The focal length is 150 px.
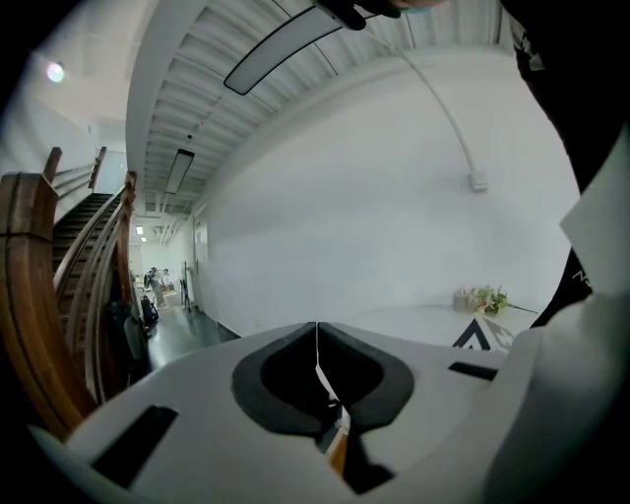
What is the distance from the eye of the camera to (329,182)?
0.891 meters

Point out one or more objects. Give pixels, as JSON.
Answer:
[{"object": "wooden staircase", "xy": [59, 266]}]

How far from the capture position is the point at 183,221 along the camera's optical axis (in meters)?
3.112

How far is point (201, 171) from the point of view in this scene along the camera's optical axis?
1.903m

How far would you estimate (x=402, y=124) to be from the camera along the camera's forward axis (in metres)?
0.613

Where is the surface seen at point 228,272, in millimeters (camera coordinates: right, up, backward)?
(-1066, -262, -1684)

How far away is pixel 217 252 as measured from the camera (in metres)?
1.880

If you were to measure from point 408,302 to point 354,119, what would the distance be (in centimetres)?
114.6

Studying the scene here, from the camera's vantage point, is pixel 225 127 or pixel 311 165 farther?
pixel 225 127

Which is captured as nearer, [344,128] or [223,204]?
[344,128]

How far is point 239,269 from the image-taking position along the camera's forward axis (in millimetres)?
1526

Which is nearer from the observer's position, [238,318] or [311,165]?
[311,165]

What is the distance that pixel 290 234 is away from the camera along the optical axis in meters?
1.081

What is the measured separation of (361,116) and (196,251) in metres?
3.373

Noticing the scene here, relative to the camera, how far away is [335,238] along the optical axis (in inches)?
34.87

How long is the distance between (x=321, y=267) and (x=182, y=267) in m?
3.634

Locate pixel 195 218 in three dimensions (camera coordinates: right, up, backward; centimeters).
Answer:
(-248.3, 68.9, -256.6)

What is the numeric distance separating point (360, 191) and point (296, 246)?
1.841 ft
